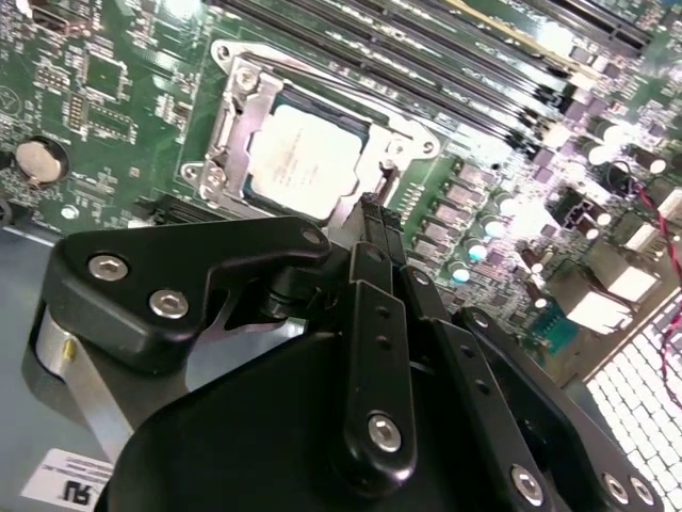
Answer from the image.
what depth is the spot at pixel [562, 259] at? around 21.0 cm
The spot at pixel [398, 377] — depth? around 7.5 cm
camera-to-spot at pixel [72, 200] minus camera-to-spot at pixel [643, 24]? around 5.1 cm
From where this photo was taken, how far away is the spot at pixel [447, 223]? around 20.1 cm
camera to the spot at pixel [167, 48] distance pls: around 17.1 cm
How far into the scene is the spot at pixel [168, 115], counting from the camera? around 18.5 cm
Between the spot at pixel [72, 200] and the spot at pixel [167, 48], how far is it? around 9.2 cm
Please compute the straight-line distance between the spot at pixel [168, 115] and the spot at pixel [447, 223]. around 13.5 cm
